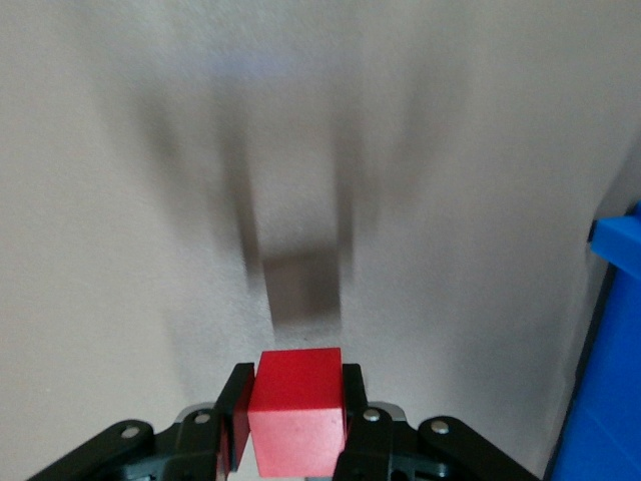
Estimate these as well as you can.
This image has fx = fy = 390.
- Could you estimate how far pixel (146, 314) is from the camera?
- 18.8 centimetres
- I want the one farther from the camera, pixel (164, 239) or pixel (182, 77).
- Pixel (164, 239)
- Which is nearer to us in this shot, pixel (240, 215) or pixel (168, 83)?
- Pixel (168, 83)
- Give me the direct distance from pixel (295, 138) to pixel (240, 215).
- 4.2 centimetres
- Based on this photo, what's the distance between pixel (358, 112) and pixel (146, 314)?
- 13.7 centimetres
